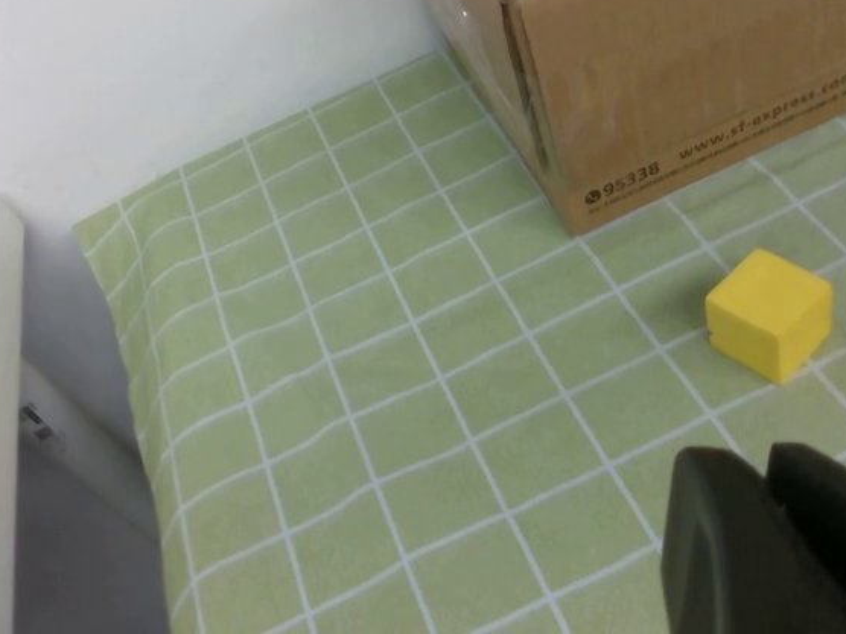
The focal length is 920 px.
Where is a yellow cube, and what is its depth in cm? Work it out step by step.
Location: (769, 313)
Edge pixels: (718, 284), (822, 345)
Size in the image = √((822 - 718)² + (345 - 284)²) = 121 px
Actual size ≈ 5.3 cm
Distance from the camera = focal length · actual size / size in the image = 920 · 5.3 / 121 = 40.3 cm
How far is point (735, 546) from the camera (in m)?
0.086
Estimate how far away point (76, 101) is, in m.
0.601
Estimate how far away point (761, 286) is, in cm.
39.3
